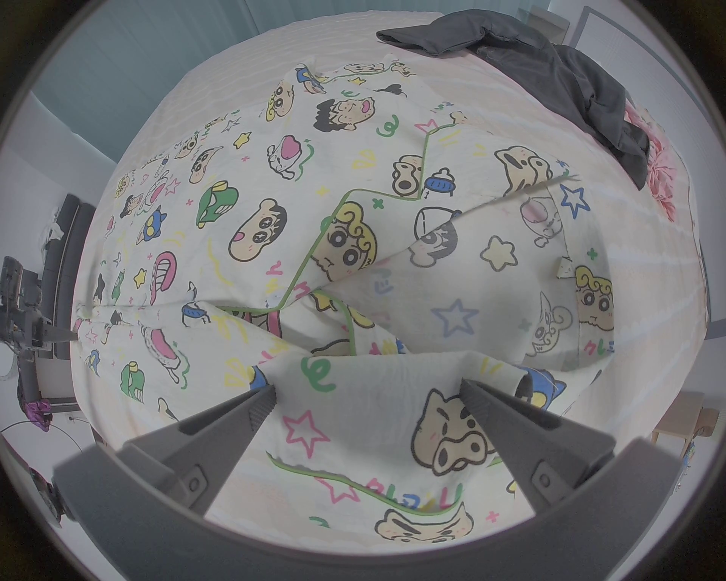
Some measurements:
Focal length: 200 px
**Question:** I need to know which is nearer the camera, the surface at [480, 394] or the surface at [365, 252].
**Answer:** surface at [480, 394]

**Question:** Camera distance of the surface at [414, 307] in m?
**Answer:** 0.113

**Question:** How far away does the surface at [471, 252] sit from the point where this was shot in m?
**Answer:** 0.114

**Question:** Give me the direct distance from the surface at [471, 252] to the surface at [271, 233]. In m, please.
**Answer:** 0.133

**Question:** What's the distance between the surface at [480, 394] and the surface at [434, 348] in m?
**Answer:** 0.041

**Question:** Find the distance between the surface at [434, 348] and the camera. In m, please.
**Answer:** 0.108

